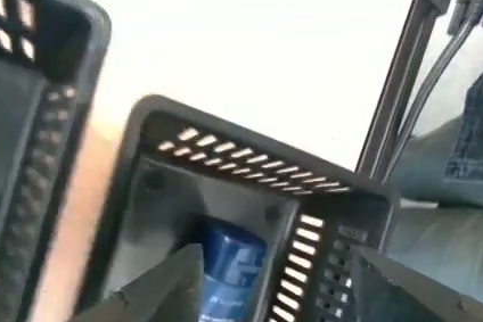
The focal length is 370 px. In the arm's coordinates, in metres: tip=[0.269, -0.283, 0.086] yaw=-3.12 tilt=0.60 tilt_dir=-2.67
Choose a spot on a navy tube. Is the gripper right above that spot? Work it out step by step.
Navy tube: at (222, 302)
Spot straight below the gripper: (207, 240)
Error right in the picture ≈ 0.007 m
Error up in the picture ≈ -0.028 m
Picture right, in the arm's axes = (cos(yaw), sin(yaw)) = (cos(-3.12), sin(-3.12)) = (-1.000, -0.022)
Picture up, in the arm's axes = (-sin(yaw), cos(yaw)) = (0.022, -1.000)
Move = error right × picture right + error up × picture up = 0.007 × (-1.000, -0.022) + (-0.028) × (0.022, -1.000) = (-0.008, 0.028) m
Target = tip + move = (0.269, -0.283) + (-0.008, 0.028) = (0.261, -0.255) m
Distance to move = √((-0.008)² + 0.028²) = 0.029 m
Lined up (within 0.02 m)? 0.029 ≥ 0.02, so no
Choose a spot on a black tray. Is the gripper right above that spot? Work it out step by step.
Black tray: at (252, 175)
Spot straight below the gripper: (207, 240)
Error right in the picture ≈ 0.023 m
Error up in the picture ≈ 0.026 m
Picture right, in the arm's axes = (cos(yaw), sin(yaw)) = (cos(-3.12), sin(-3.12)) = (-1.000, -0.022)
Picture up, in the arm's axes = (-sin(yaw), cos(yaw)) = (0.022, -1.000)
Move = error right × picture right + error up × picture up = 0.023 × (-1.000, -0.022) + 0.026 × (0.022, -1.000) = (-0.022, -0.027) m
Target = tip + move = (0.269, -0.283) + (-0.022, -0.027) = (0.247, -0.310) m
Distance to move = √((-0.022)² + (-0.027)²) = 0.035 m
Lined up (within 0.02 m)? 0.035 ≥ 0.02, so no
